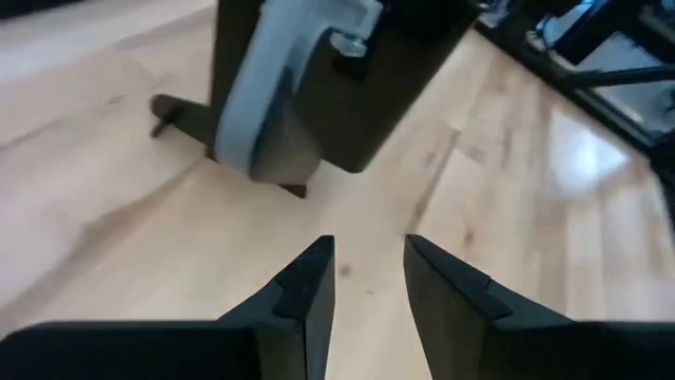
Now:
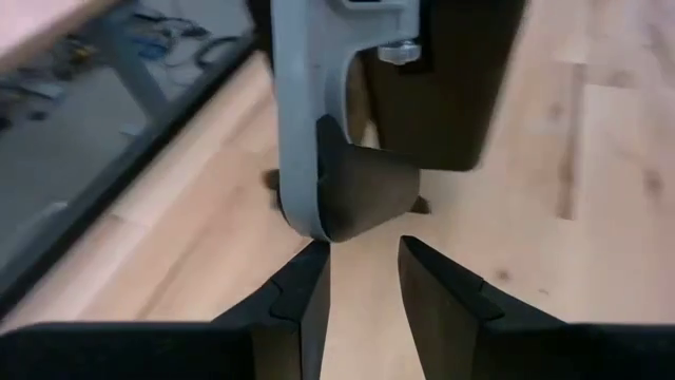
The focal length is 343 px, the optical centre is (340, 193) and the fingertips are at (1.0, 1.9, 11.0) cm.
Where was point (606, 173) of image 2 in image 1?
[444, 219]
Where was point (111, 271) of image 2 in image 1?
out of view
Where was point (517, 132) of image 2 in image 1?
[397, 162]
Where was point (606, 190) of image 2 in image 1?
[440, 231]
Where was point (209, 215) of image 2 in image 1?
[69, 113]
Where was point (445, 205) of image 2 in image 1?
[322, 196]
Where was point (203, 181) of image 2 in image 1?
[75, 72]
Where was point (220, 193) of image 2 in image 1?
[94, 96]
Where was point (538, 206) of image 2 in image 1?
[391, 225]
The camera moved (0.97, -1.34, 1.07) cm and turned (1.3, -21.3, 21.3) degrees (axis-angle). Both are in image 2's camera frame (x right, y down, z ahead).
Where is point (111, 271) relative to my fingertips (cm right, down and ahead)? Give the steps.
Same point in image 1: out of view, so can't triangulate
Depth ≈ 26.5 cm
Right of the camera ≈ -17.9 cm
Down from the camera ≈ 6.1 cm
Offset = (right, down, depth) - fingertips = (-17.9, 6.1, 26.5) - (1.0, 1.9, 11.0) = (-18.9, 4.2, 15.5) cm
Between the fingers? no
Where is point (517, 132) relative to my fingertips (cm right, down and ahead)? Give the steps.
Same point in image 1: (397, 162)
Lens distortion: small
Without the rotation = (397, 162) rotated by (-1.3, 21.3, -21.3) degrees = (523, 119)
Shift in y = 119 - 132 = -13 px
Pixels from centre = 119 - 193 = -74 px
Depth = (focal length × move down - pixels from centre × move ahead) / shift = (343 × (-1.34) - (-74) × 1.07) / (-13) = (-459.62 - (-79.18)) / (-13) = -380.44 / (-13) = 29.3 cm
Right of the camera ≈ 15.3 cm
Down from the camera ≈ -5.3 cm
Offset = (right, down, depth) - fingertips = (15.3, -5.3, 29.3) - (1.0, 1.9, 11.0) = (14.3, -7.2, 18.3) cm
Between the fingers? no
